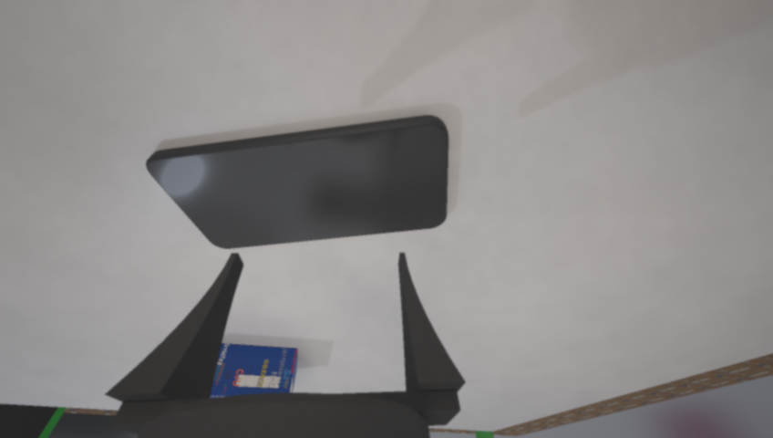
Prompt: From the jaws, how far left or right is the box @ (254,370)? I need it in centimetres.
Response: Left: 11.5 centimetres

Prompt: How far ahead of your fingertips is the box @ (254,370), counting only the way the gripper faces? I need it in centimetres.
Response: 3.2 centimetres

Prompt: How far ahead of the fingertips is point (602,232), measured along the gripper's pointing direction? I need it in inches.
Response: 2.0 inches

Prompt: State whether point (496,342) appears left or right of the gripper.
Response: Right

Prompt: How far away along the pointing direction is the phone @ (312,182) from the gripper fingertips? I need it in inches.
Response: 1.9 inches

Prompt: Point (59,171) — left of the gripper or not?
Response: Yes

